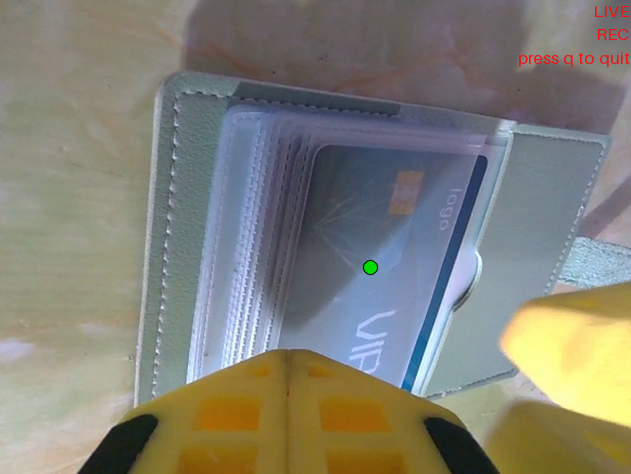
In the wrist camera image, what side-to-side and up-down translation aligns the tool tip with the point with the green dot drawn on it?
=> right 2.0 cm, up 1.0 cm
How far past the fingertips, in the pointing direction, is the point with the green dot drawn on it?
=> 1.6 cm
